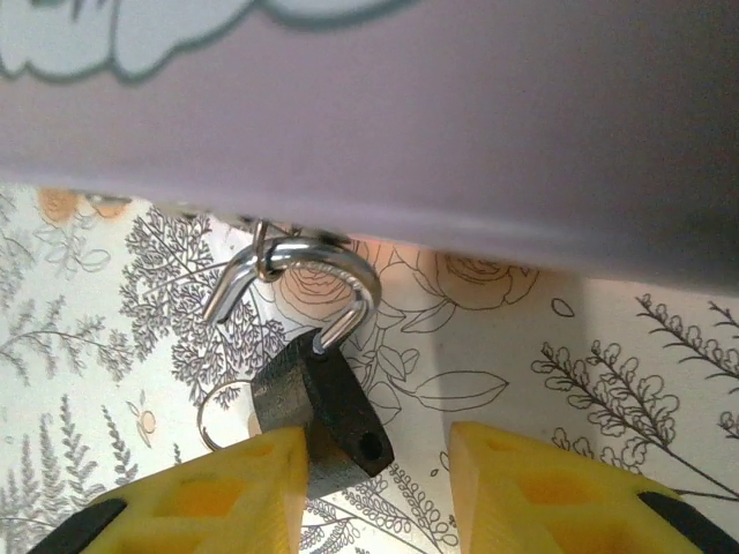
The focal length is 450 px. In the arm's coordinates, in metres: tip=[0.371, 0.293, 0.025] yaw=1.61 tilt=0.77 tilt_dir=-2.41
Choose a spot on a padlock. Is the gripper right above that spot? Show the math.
Padlock: at (318, 404)
Going straight down, the gripper lands at: (387, 444)
Offset right in the image ≈ -0.013 m
Offset up in the image ≈ 0.009 m
Image right, in the arm's axes = (cos(yaw), sin(yaw)) = (cos(1.61), sin(1.61)) = (-0.039, 0.999)
Image up, in the arm's axes = (-sin(yaw), cos(yaw)) = (-0.999, -0.039)
Move = offset right · image right + offset up · image up = -0.013 · (-0.039, 0.999) + 0.009 · (-0.999, -0.039) = (-0.008, -0.013) m
Goal = tip + move = (0.371, 0.293) + (-0.008, -0.013) = (0.363, 0.280) m
Distance to move = √((-0.008)² + (-0.013)²) = 0.015 m
Lined up (within 0.02 m)? 0.015 < 0.02, so yes
